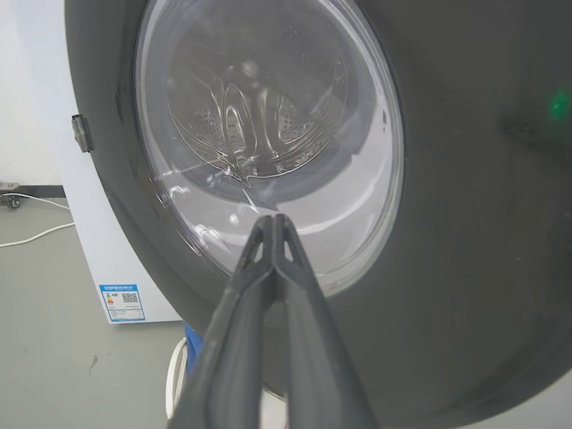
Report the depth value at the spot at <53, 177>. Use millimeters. The camera is 1011 millimeters from the spot at <53, 177>.
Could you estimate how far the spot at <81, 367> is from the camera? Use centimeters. 56 centimeters.
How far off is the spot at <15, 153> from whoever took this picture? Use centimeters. Approximately 94 centimeters.
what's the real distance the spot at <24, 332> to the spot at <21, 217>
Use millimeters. roughly 531 millimeters
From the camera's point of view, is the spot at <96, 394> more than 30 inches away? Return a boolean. False
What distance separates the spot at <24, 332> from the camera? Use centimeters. The spot at <24, 332> sits about 61 centimeters away.
